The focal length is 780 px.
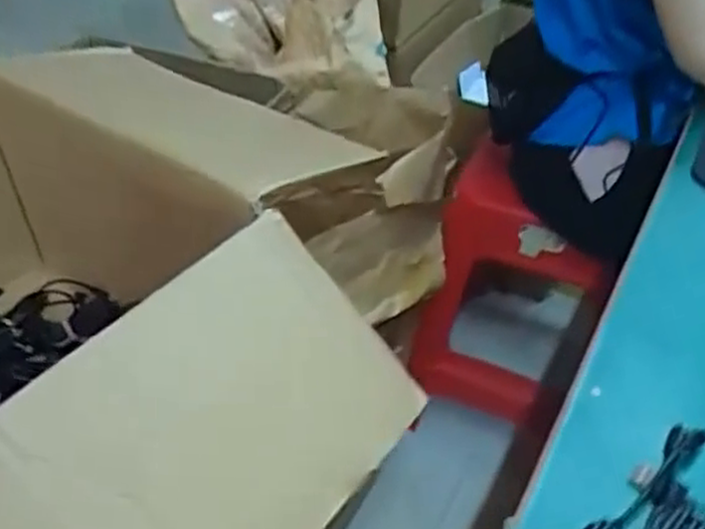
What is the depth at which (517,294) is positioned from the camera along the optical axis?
1.63 meters

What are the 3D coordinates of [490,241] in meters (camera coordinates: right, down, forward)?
(0.199, -0.033, 1.133)

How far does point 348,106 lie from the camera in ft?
3.40

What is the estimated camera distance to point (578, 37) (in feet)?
3.16

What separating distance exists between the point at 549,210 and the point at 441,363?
337 millimetres

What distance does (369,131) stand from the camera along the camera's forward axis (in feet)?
3.46

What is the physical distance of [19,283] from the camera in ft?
3.19

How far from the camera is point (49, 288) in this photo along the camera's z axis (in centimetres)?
81.9

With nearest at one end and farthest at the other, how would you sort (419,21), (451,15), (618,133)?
1. (618,133)
2. (419,21)
3. (451,15)

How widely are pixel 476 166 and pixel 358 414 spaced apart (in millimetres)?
630

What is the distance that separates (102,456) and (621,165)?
72.7 cm

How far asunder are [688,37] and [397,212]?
33.3 cm

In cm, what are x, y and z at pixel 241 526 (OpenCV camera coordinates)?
(-6.9, 16.2, 47.8)

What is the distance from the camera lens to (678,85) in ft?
3.09

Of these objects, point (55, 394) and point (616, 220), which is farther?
point (616, 220)

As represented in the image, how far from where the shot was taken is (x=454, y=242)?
114.2 centimetres

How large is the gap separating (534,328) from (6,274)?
1074 mm

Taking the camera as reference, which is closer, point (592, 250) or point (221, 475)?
point (221, 475)

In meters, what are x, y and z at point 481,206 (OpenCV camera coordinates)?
(0.182, -0.081, 1.105)

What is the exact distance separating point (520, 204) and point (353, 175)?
23.2 centimetres

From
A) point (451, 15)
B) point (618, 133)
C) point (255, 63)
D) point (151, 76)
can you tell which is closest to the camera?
point (151, 76)

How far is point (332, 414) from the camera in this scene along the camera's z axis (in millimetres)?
526
